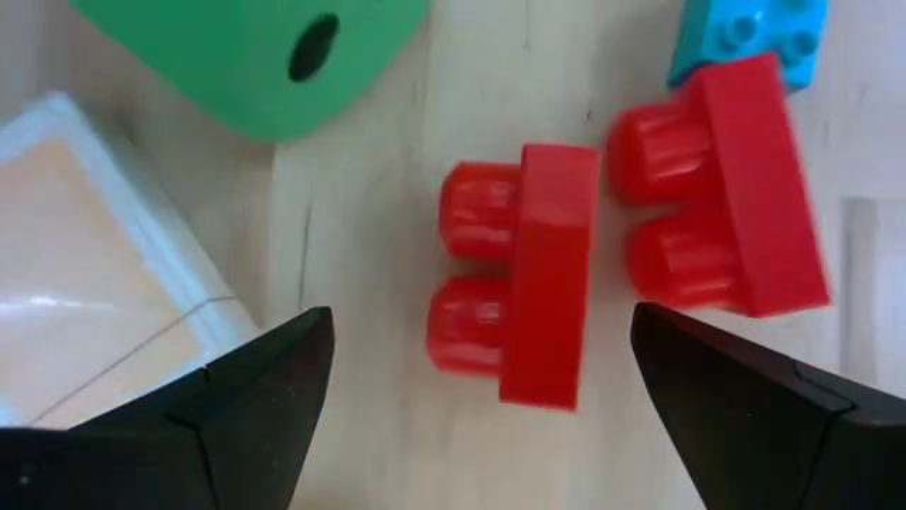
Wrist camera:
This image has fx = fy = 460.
If the pale green block located at (218, 44) and the blue block located at (731, 29) swapped places, which one would move rightward in the picture, the blue block located at (731, 29) or the pale green block located at (218, 44)?
The pale green block.

Which side of the gripper, left or right, faces away from the pale green block located at (218, 44) in the camera image?
Right.

Suppose the blue block located at (731, 29) and the pale green block located at (218, 44) were aligned directly in front of the lens, one behind the other. Which would hide the other, the blue block located at (731, 29) or the pale green block located at (218, 44)?
The pale green block.

First claim: the pale green block located at (218, 44) is closer to the camera than the blue block located at (731, 29). Second claim: the blue block located at (731, 29) is closer to the camera than the pale green block located at (218, 44). Which should be accepted, the first claim or the second claim?
The first claim.

